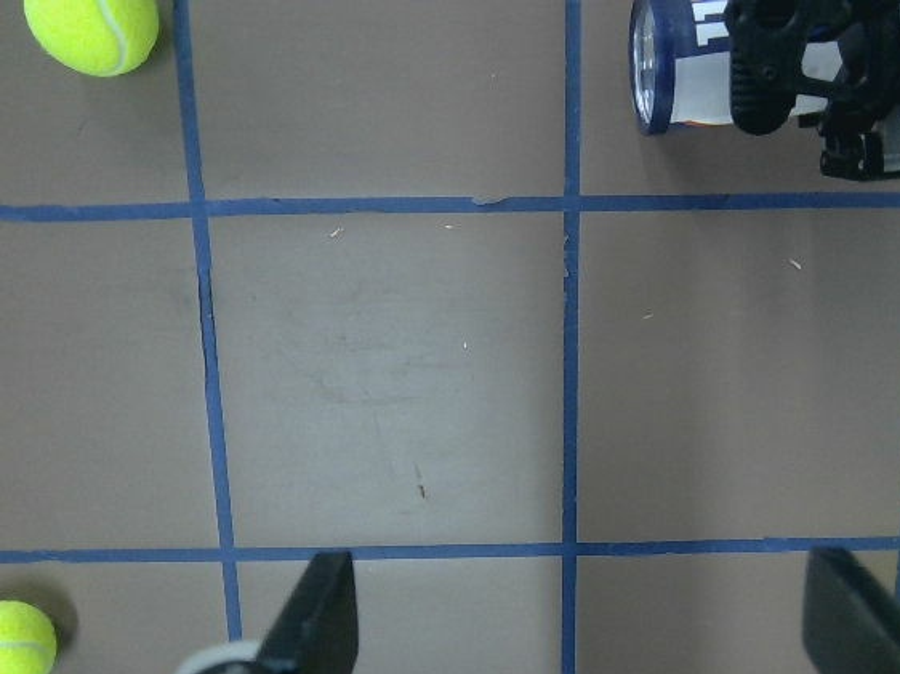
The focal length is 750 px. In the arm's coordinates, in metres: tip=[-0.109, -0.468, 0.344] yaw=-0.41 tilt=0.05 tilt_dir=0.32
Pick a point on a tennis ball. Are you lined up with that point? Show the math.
Tennis ball: at (101, 39)
Where the gripper would land: (536, 349)
Offset right in the picture ≈ -0.239 m
Offset up in the picture ≈ 0.185 m
Picture right, in the arm's axes = (cos(yaw), sin(yaw)) = (cos(-0.41), sin(-0.41)) = (0.917, -0.399)
Picture up, in the arm's axes = (-sin(yaw), cos(yaw)) = (0.399, 0.917)
Move = offset right × picture right + offset up × picture up = -0.239 × (0.917, -0.399) + 0.185 × (0.399, 0.917) = (-0.145, 0.265) m
Target = tip + move = (-0.109, -0.468) + (-0.145, 0.265) = (-0.254, -0.203) m
Distance to move = √((-0.145)² + 0.265²) = 0.302 m
Lined up (within 0.02 m)? 0.302 ≥ 0.02, so no
